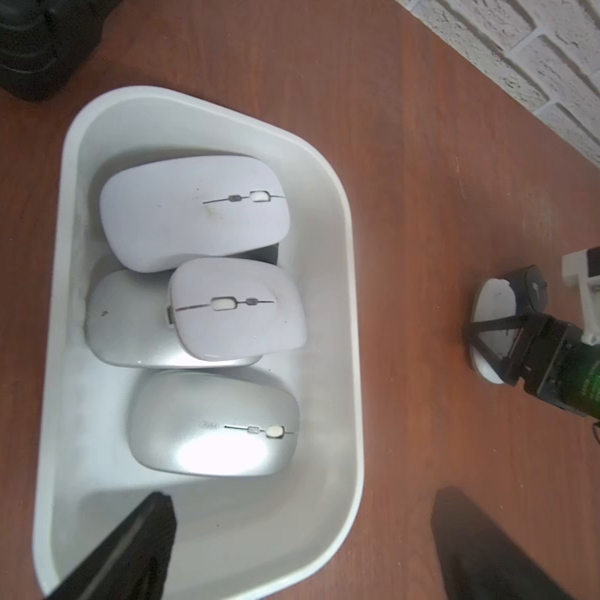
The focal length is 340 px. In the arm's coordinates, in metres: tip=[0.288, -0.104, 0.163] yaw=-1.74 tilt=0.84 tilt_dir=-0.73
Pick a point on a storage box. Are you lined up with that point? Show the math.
Storage box: pixel (347, 291)
Spot straight below the gripper: (200, 440)
Gap right in the picture ≈ 0.080 m
Gap up in the picture ≈ 0.087 m
Picture right, in the arm's axes = (cos(yaw), sin(yaw)) = (cos(-1.74), sin(-1.74)) = (-0.168, -0.986)
Picture up, in the arm's axes = (-sin(yaw), cos(yaw)) = (0.986, -0.168)
Move = gap right × picture right + gap up × picture up = 0.080 × (-0.168, -0.986) + 0.087 × (0.986, -0.168) = (0.072, -0.093) m
Goal = tip + move = (0.288, -0.104) + (0.072, -0.093) = (0.360, -0.197) m
Length of the move = √(0.072² + (-0.093)²) = 0.118 m
Lined up (within 0.02 m)? 0.118 ≥ 0.02, so no
